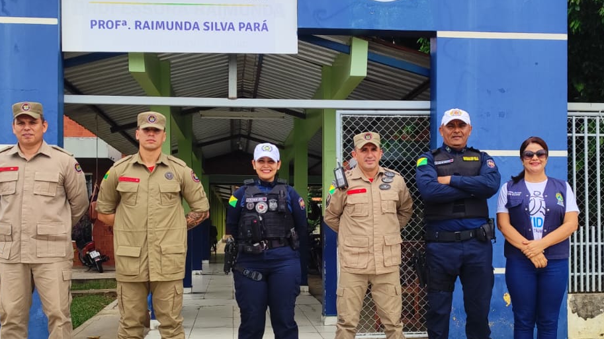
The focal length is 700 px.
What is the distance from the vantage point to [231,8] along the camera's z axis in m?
6.45

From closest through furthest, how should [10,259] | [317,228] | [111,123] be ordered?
1. [10,259]
2. [111,123]
3. [317,228]

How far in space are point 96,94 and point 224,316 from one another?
3.39 metres

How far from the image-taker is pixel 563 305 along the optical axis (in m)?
6.43

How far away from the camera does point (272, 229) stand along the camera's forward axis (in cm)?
456

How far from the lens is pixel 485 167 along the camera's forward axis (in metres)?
4.68

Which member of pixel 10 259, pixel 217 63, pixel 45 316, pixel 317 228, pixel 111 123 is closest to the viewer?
pixel 10 259

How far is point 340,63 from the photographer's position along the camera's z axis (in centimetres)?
757

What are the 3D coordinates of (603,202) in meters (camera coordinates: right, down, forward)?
(3.01, 0.33, 6.86)

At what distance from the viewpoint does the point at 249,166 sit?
728 inches

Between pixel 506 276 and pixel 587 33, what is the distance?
453 centimetres

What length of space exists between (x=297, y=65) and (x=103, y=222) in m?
4.17

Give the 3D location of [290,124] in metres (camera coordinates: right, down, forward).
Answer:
(-0.20, -0.82, 13.01)

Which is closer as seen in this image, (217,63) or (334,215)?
(334,215)

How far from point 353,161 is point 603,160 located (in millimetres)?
3329

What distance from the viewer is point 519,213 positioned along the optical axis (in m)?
4.69

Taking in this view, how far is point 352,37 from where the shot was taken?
6.71 metres

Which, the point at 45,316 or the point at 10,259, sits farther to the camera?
the point at 45,316

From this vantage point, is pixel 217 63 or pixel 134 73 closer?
pixel 134 73

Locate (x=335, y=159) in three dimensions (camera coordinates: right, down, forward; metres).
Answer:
(0.33, -0.09, 6.87)

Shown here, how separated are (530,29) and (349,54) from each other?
172 centimetres

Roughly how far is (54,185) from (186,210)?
244 inches

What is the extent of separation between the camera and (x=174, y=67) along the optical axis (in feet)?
28.5
